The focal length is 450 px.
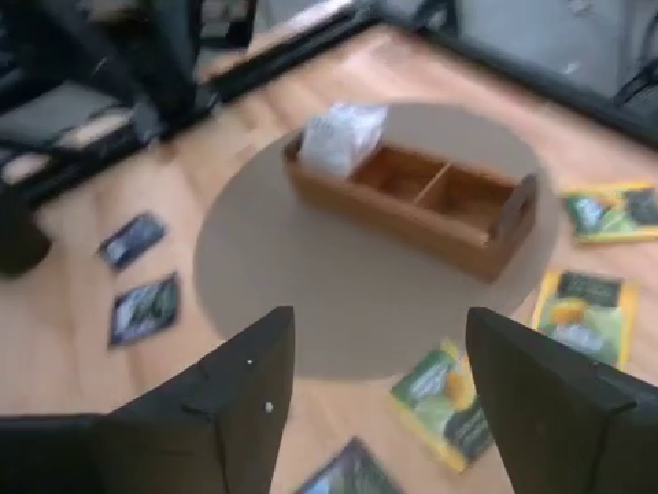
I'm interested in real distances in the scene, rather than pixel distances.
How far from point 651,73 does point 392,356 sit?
1.682 metres

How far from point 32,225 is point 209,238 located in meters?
0.236

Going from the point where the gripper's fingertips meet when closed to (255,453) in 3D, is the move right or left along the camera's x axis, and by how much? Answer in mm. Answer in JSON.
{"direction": "left", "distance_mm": 27}

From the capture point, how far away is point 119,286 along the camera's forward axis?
0.499 metres

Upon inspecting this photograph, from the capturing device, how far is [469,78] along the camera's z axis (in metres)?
0.570

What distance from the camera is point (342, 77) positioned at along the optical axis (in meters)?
0.661

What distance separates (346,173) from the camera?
436mm

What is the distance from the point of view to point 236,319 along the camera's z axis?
0.423 metres

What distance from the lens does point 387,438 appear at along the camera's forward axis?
1.036 ft

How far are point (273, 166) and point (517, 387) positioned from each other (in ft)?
1.667

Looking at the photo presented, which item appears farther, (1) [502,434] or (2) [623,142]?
(2) [623,142]

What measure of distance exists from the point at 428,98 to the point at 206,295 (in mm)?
366

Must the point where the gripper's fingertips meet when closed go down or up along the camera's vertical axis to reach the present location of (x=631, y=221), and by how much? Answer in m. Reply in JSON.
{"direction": "up", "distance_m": 0.041}

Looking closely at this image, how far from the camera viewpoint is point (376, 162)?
1.480ft

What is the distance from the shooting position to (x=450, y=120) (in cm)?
52.6

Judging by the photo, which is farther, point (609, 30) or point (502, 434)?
point (609, 30)

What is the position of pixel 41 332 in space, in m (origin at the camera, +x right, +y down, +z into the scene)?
(-0.309, 0.092, 0.487)

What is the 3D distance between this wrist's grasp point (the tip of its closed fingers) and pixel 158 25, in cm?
21.6

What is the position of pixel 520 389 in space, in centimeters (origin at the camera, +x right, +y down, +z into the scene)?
(3.5, 2.6, 8.0)

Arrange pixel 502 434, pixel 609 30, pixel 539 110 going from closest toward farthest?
pixel 502 434 < pixel 539 110 < pixel 609 30

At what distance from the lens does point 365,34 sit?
0.728m

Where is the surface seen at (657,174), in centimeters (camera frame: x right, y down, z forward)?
(30.2, -6.6, 39.5)

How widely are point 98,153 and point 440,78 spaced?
0.500m

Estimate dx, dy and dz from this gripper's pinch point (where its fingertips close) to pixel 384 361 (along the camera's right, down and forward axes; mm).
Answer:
(30, 72, 245)

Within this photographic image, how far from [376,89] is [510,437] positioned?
1.928 ft

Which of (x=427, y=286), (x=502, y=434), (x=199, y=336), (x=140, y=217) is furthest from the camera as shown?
(x=140, y=217)

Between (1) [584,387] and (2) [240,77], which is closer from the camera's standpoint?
(1) [584,387]
